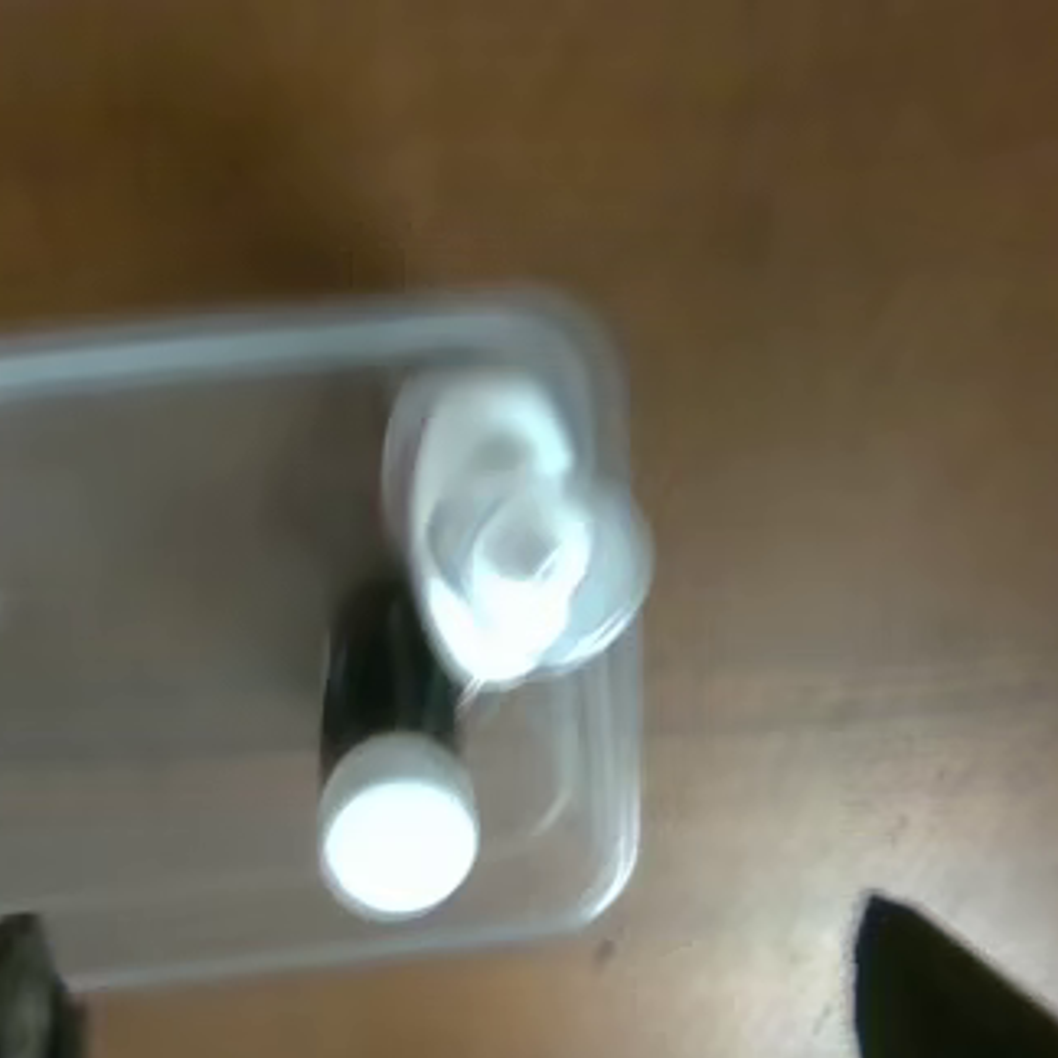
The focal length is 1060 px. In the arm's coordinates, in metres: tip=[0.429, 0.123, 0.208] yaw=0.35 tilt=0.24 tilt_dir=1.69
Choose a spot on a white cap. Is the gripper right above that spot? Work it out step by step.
White cap: pixel (396, 801)
Spot straight below the gripper: (374, 559)
Offset right in the image ≈ 0.003 m
Offset up in the image ≈ -0.027 m
Image right, in the arm's axes = (cos(yaw), sin(yaw)) = (cos(0.35), sin(0.35)) = (0.939, 0.343)
Image up, in the arm's axes = (-sin(yaw), cos(yaw)) = (-0.343, 0.939)
Move = offset right · image right + offset up · image up = 0.003 · (0.939, 0.343) + (-0.027) · (-0.343, 0.939) = (0.012, -0.024) m
New position = tip + move = (0.429, 0.123) + (0.012, -0.024) = (0.441, 0.099) m
Length of the move = √(0.012² + (-0.024)²) = 0.027 m
Lined up (within 0.02 m)? 0.027 ≥ 0.02, so no
